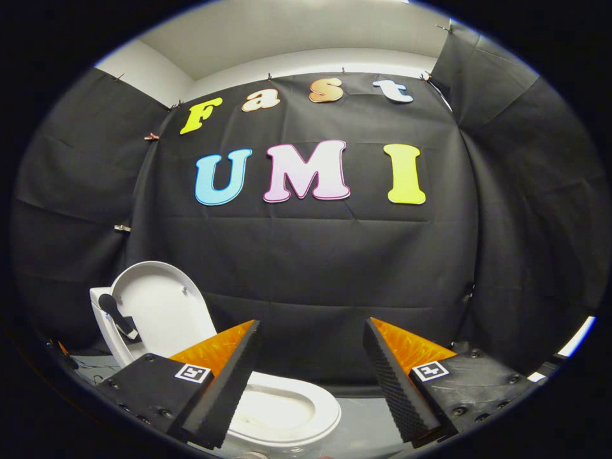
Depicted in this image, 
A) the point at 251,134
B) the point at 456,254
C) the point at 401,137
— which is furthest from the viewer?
the point at 251,134

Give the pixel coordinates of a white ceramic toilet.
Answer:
(284, 411)

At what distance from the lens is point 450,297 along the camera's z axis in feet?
2.127

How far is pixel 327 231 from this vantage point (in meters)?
0.822

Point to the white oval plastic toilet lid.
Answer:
(164, 305)

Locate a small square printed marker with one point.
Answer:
[192,373]

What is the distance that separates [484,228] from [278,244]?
87.0 cm

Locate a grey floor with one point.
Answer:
[367, 427]

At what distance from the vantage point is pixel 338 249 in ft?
2.601

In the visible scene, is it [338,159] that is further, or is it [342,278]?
[338,159]

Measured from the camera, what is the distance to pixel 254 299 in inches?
31.73

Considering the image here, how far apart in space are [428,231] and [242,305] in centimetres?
84.6

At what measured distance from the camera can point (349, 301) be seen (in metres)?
0.734

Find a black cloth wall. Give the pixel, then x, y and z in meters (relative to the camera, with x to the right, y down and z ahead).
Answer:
(316, 268), at (0.040, 0.173, 0.790)

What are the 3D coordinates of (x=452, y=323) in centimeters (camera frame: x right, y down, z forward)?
(60.0, 43.9, 62.0)

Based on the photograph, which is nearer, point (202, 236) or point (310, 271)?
point (310, 271)

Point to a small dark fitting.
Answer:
(119, 316)

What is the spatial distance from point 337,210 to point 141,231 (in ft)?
3.853

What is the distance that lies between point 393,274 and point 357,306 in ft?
0.639

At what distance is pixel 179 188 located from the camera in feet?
3.463

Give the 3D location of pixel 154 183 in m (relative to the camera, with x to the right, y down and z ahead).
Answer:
(-1.039, -0.374, 1.125)

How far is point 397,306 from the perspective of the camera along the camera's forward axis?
691mm

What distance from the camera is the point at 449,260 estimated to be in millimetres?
682
